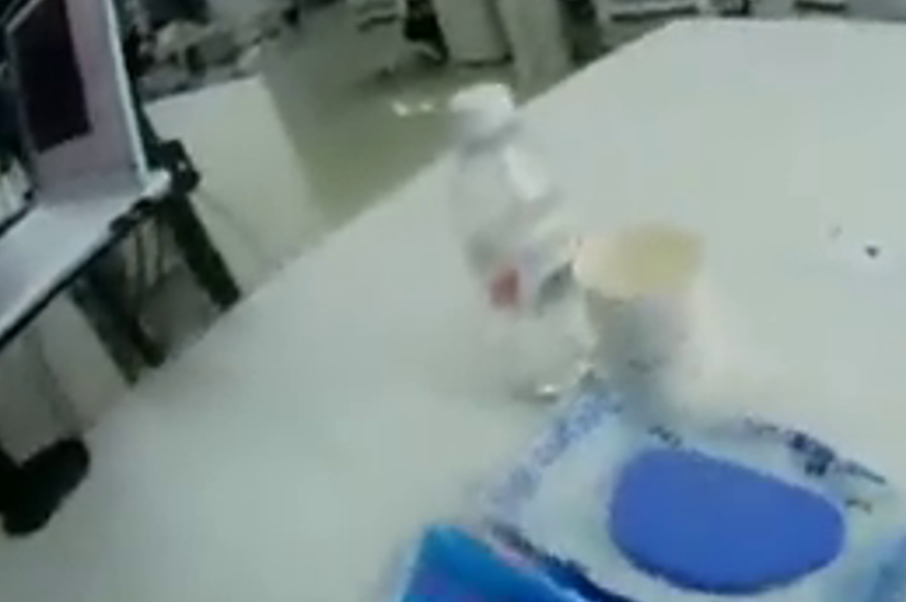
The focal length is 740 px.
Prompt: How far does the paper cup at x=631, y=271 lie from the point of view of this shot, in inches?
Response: around 14.3 inches

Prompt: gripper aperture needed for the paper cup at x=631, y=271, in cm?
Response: around 5.6 centimetres

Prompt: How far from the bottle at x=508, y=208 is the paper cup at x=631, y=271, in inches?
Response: around 2.7 inches

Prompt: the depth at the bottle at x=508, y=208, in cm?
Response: around 35.5 centimetres

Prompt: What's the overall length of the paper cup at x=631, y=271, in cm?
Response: around 8.4 centimetres

